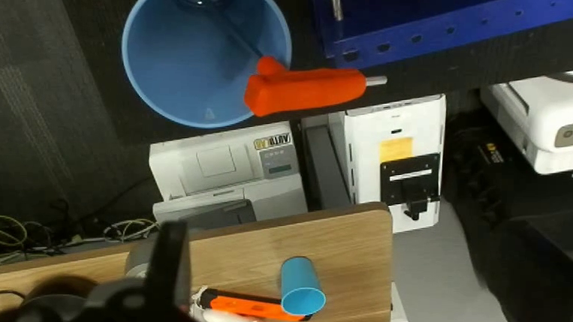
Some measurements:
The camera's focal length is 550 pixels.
Measured across, the small blue cup @ (304, 298) comes to 63 millimetres.
The small blue cup @ (304, 298) is at a depth of 908 millimetres.
The object referred to as the small blue cup @ (304, 298) is roughly 98 millimetres long.
